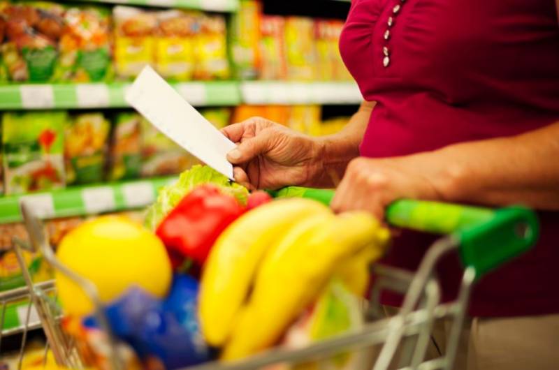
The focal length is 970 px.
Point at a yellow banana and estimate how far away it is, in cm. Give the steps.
Position in the image: (296, 276)
Edges: (222, 357), (356, 212)
Size in pixels = √((356 - 222)² + (357 - 212)²) = 197 px
Physical size ≈ 17.7 cm
Depth = focal length × physical size / size in pixels = 970 × 17.7 / 197 = 87.2 cm
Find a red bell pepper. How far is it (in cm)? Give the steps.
Position in the image: (198, 223)
Edges: (169, 252), (228, 194)
Size in pixels = √((228 - 169)² + (252 - 194)²) = 83 px
Physical size ≈ 8.6 cm
Depth = focal length × physical size / size in pixels = 970 × 8.6 / 83 = 100.5 cm
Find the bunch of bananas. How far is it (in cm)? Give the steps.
Position in the image: (280, 269)
Edges: (200, 322), (368, 213)
Size in pixels = √((368 - 200)² + (322 - 213)²) = 200 px
Physical size ≈ 18.3 cm
Depth = focal length × physical size / size in pixels = 970 × 18.3 / 200 = 88.8 cm
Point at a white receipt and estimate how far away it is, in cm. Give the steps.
Position in the image: (180, 120)
Edges: (134, 81), (232, 167)
Size in pixels = √((232 - 134)² + (167 - 81)²) = 130 px
Physical size ≈ 16.6 cm
Depth = focal length × physical size / size in pixels = 970 × 16.6 / 130 = 123.9 cm
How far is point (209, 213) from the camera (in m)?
1.005
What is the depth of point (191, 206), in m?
1.025
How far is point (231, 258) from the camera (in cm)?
90.3
